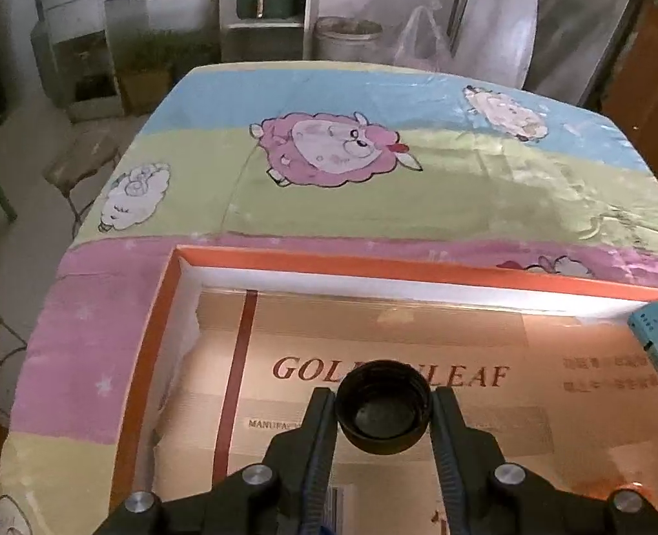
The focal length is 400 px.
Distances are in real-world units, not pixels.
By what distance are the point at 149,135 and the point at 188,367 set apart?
23.2 centimetres

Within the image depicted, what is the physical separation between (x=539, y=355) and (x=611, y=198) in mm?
209

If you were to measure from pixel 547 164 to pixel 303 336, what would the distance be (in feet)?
0.878

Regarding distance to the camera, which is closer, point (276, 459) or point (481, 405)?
point (276, 459)

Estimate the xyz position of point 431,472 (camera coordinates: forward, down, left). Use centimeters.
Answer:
(14.6, 8.6, -4.1)

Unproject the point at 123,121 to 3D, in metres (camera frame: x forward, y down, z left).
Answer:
(1.513, -0.654, 0.933)

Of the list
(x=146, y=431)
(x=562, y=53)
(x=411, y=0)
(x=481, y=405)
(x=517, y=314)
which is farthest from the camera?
(x=411, y=0)

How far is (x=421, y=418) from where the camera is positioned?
4.45 inches

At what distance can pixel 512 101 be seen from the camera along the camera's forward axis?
0.382 meters

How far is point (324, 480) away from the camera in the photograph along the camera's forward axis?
0.086m

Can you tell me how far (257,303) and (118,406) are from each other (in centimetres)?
8.9

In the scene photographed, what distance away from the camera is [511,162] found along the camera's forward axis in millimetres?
298

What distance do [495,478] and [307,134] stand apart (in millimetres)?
287

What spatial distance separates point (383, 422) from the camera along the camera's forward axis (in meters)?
0.120

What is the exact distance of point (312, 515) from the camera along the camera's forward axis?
0.238 feet

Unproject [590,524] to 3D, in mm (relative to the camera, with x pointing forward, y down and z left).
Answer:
(53, 51, -51)

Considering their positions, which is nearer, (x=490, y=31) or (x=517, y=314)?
(x=517, y=314)

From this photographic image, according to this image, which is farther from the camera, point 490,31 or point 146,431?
point 490,31

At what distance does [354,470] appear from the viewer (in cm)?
14.7

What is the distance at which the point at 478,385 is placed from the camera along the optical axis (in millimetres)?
173

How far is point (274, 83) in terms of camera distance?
369mm

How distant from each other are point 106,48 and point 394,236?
68.18 inches

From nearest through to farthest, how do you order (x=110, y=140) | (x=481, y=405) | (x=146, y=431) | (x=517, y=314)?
(x=146, y=431), (x=481, y=405), (x=517, y=314), (x=110, y=140)
